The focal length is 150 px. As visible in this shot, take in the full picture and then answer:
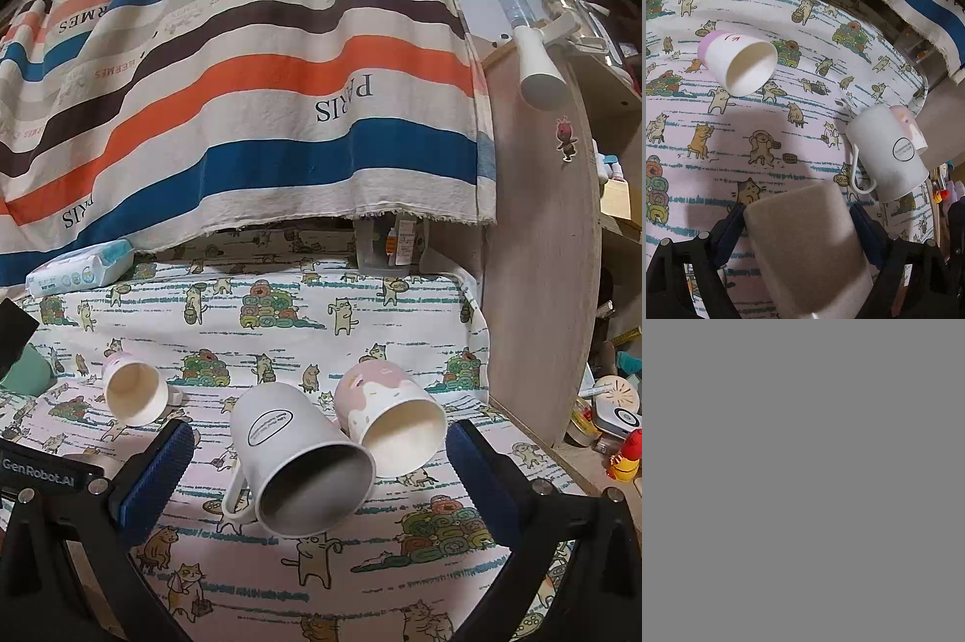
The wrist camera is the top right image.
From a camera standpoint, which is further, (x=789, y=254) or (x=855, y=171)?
(x=855, y=171)

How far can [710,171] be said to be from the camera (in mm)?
119

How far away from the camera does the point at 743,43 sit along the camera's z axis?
11.1 centimetres

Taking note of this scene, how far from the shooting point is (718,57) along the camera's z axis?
11.7cm

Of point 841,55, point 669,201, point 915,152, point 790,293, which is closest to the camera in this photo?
point 790,293

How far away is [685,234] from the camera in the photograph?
0.276ft

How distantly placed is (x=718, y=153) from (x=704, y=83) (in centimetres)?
11.6

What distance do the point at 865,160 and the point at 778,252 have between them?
0.486 ft

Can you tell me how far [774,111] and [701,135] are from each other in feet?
0.311

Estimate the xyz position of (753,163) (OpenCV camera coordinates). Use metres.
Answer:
(-0.050, 0.004, 0.142)

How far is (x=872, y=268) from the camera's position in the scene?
0.140m

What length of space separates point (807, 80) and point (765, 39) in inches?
4.35

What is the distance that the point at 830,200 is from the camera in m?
0.089

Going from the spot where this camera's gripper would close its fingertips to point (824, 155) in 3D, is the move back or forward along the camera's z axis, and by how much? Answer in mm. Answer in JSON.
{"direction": "forward", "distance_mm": 57}

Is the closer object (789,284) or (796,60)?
(789,284)

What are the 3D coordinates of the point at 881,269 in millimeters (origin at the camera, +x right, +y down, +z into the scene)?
(36, 49, 48)

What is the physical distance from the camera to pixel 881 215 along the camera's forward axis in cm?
18.8

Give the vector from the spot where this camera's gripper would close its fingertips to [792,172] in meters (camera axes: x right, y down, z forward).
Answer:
(-0.006, -0.025, 0.027)

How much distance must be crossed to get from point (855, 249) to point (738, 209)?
3.20 inches

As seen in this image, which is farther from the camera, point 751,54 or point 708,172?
point 751,54

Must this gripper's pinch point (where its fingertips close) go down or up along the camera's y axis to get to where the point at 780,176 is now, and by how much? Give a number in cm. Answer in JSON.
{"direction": "up", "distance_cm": 2.1}

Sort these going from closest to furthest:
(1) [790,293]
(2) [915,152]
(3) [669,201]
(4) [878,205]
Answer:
(1) [790,293], (3) [669,201], (2) [915,152], (4) [878,205]

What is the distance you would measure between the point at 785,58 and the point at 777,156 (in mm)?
211

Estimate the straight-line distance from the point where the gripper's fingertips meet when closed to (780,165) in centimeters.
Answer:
4.5

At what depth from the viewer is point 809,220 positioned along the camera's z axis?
0.267ft

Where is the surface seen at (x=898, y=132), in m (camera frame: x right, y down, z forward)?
(0.111, -0.033, 0.154)

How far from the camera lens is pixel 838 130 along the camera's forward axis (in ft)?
0.724
